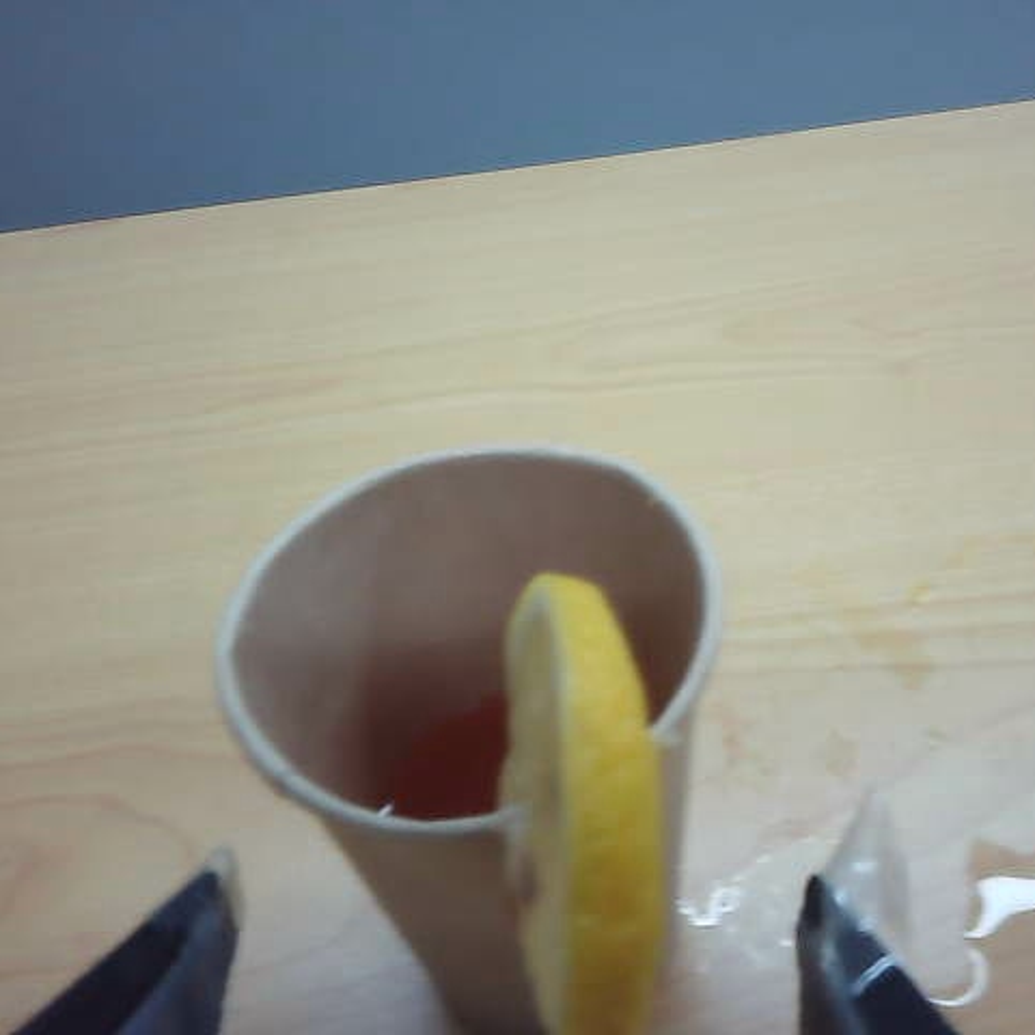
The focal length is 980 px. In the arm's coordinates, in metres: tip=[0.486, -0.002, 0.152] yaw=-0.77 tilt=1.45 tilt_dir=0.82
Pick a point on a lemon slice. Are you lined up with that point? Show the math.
Lemon slice: at (585, 809)
Where the gripper would land if lowered vertically: (508, 916)
Gap right in the picture ≈ 0.010 m
Gap up in the picture ≈ 0.000 m
Picture right, in the arm's axes = (cos(yaw), sin(yaw)) = (cos(-0.77), sin(-0.77)) = (0.718, -0.696)
Picture up, in the arm's axes = (-sin(yaw), cos(yaw)) = (0.696, 0.718)
Move = gap right × picture right + gap up × picture up = 0.010 × (0.718, -0.696) + 0.000 × (0.696, 0.718) = (0.007, -0.007) m
New position = tip + move = (0.486, -0.002) + (0.007, -0.007) = (0.493, -0.009) m
Length of the move = √(0.007² + (-0.007)²) = 0.010 m
Lined up (within 0.02 m)? 0.010 < 0.02, so yes
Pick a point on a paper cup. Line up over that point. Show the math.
Paper cup: at (359, 650)
Where the gripper would land if lowered vertically: (508, 916)
Gap right in the picture ≈ -0.038 m
Gap up in the picture ≈ 0.071 m
Picture right, in the arm's axes = (cos(yaw), sin(yaw)) = (cos(-0.77), sin(-0.77)) = (0.718, -0.696)
Picture up, in the arm's axes = (-sin(yaw), cos(yaw)) = (0.696, 0.718)
Move = gap right × picture right + gap up × picture up = -0.038 × (0.718, -0.696) + 0.071 × (0.696, 0.718) = (0.022, 0.077) m
New position = tip + move = (0.486, -0.002) + (0.022, 0.077) = (0.508, 0.075) m
Length of the move = √(0.022² + 0.077²) = 0.080 m
Lined up to begin with (within 0.02 m)? 0.080 ≥ 0.02, so no
